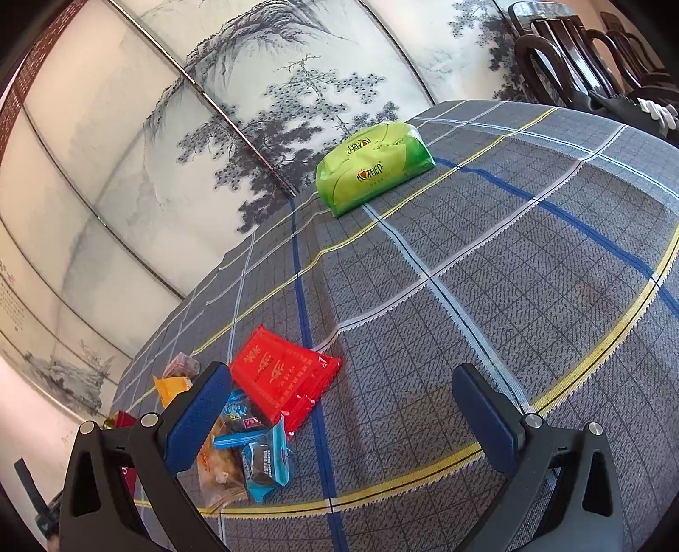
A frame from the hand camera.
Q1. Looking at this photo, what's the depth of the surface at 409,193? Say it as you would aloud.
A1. Two hundred fifty-three millimetres

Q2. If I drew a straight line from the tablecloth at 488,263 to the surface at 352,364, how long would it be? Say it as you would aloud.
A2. One hundred five millimetres

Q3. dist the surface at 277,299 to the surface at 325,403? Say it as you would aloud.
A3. One hundred forty-six millimetres

